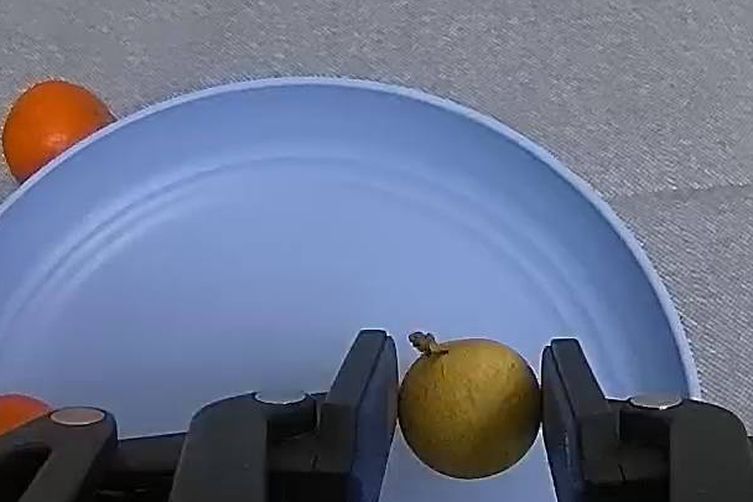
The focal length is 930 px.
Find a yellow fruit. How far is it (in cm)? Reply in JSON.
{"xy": [468, 403], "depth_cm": 12.6}
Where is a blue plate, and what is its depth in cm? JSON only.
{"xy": [214, 247], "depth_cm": 24.9}
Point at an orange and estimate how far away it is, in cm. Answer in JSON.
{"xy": [48, 118], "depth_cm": 25.2}
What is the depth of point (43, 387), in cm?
22.5
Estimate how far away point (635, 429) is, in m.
0.10
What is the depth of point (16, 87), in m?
0.29
